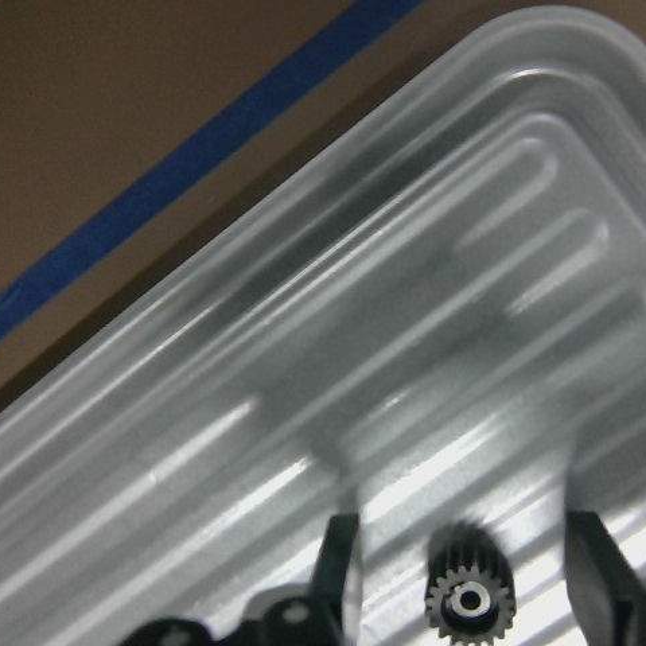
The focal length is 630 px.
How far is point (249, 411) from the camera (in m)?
0.157
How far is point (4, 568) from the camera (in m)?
0.166
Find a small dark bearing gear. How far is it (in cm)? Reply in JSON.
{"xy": [471, 606], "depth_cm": 14.9}
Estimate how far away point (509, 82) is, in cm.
14.4
